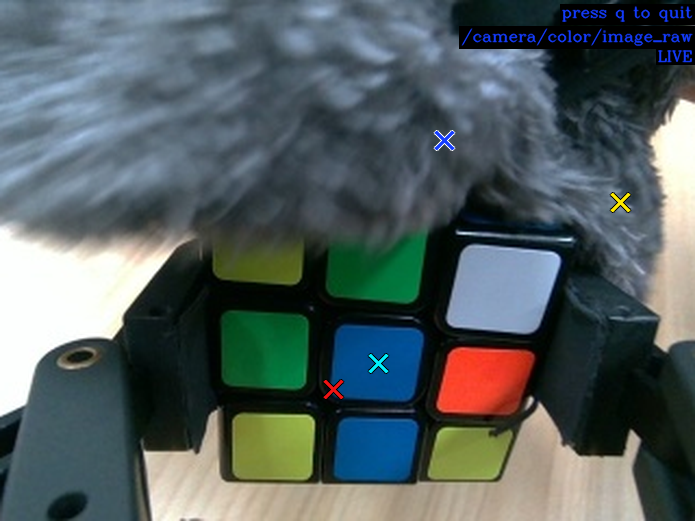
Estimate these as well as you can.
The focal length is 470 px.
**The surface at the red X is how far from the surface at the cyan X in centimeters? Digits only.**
1.0

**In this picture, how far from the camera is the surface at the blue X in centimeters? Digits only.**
7.7

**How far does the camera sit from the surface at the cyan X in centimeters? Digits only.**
8.3

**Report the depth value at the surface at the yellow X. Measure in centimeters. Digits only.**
9.8

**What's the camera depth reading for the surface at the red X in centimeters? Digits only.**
8.4

